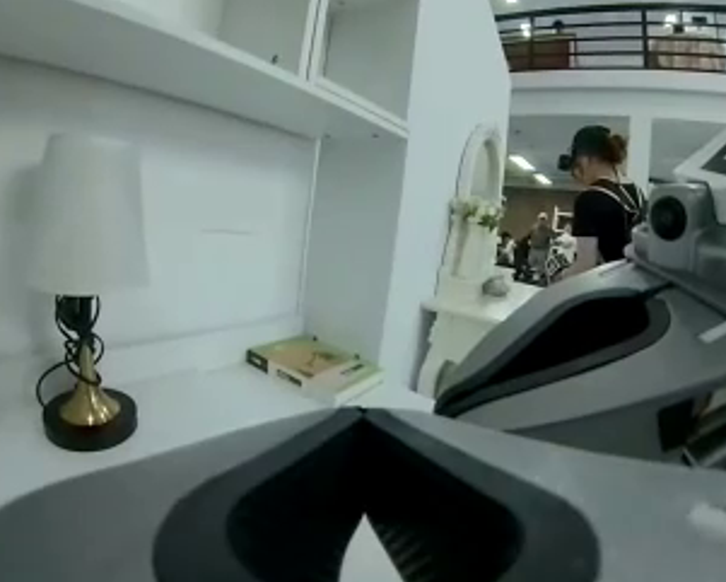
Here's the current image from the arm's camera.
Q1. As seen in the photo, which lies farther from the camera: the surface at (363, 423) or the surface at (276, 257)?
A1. Of the surface at (363, 423) and the surface at (276, 257), the one sitting further away is the surface at (276, 257).

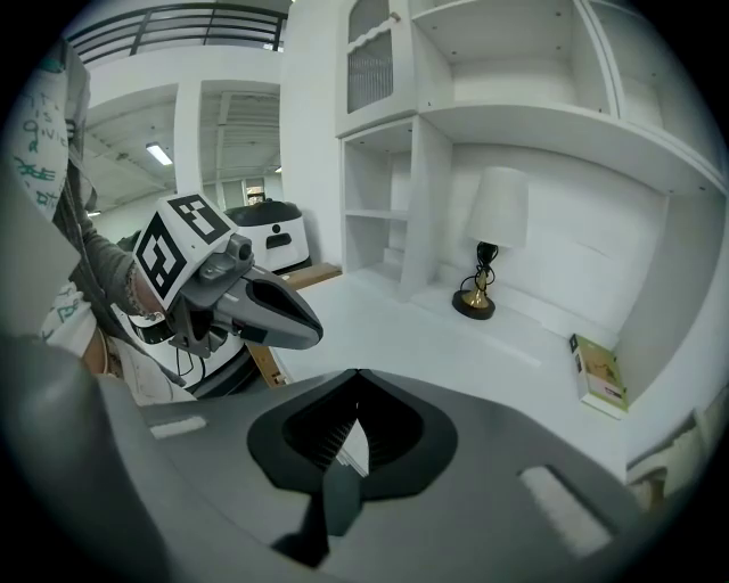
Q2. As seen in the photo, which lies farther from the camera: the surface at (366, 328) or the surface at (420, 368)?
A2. Of the surface at (366, 328) and the surface at (420, 368), the one sitting further away is the surface at (366, 328).

